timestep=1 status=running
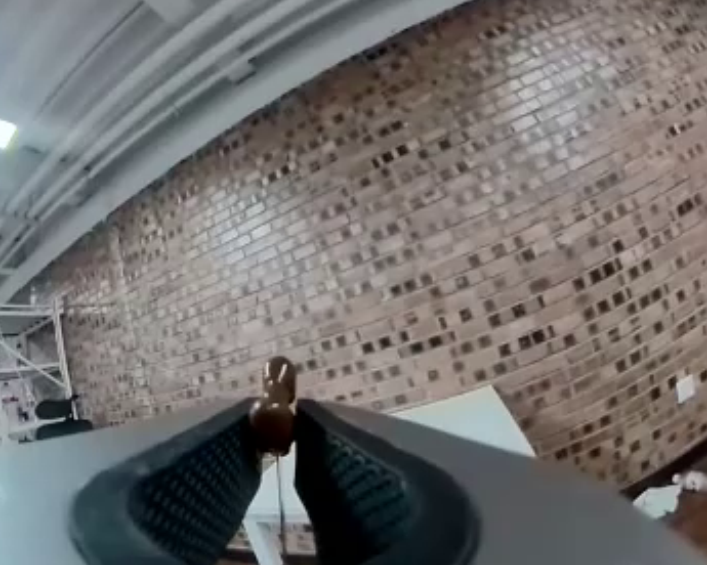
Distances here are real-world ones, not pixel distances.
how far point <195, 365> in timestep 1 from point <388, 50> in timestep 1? roughly 6.3 feet
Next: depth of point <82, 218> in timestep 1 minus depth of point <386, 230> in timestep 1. roughly 1.6 feet
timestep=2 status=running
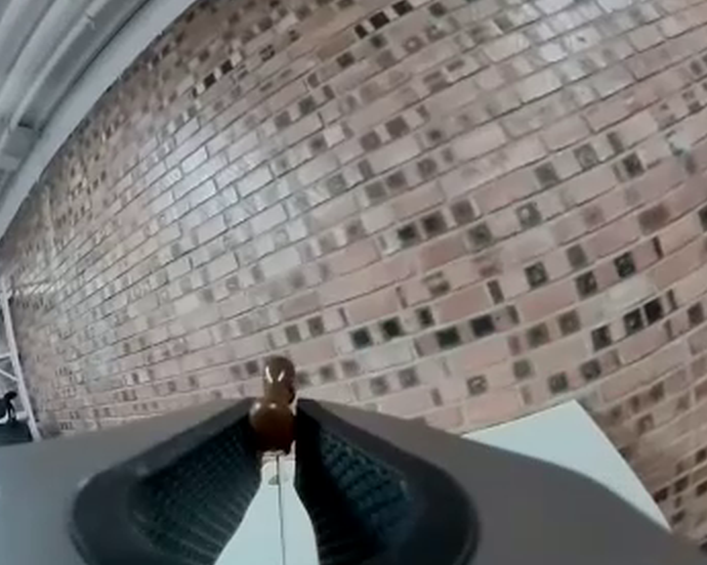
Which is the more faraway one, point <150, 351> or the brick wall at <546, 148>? point <150, 351>
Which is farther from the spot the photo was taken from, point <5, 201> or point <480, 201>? point <5, 201>
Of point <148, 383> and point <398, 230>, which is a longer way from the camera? point <148, 383>
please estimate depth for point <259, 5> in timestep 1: roughly 3.6 feet
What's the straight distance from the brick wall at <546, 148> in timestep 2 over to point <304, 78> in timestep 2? roughly 2.0 feet
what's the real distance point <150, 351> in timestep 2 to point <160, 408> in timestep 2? roughly 0.7 feet
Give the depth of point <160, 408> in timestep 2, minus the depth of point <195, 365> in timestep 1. -1.8 feet
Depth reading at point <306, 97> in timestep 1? roughly 4.6 feet
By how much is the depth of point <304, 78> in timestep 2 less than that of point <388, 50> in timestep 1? 1.9 feet
